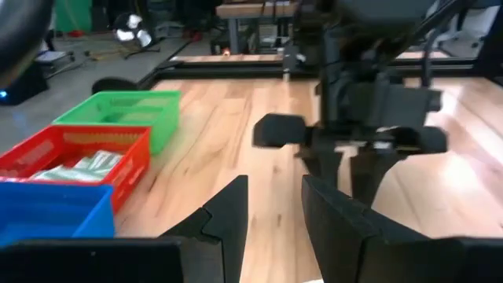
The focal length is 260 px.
> In a 1x2 grid whose cells are indexed by decreasing x, which cell contains the red bin at column 61, row 144, column 1 or column 0?
column 1
> A vertical line starts at the photo's centre and slides sideways. To reach a side edge without ever crossing the red bin at column 61, row 144, which way should it slide, left or right?
right
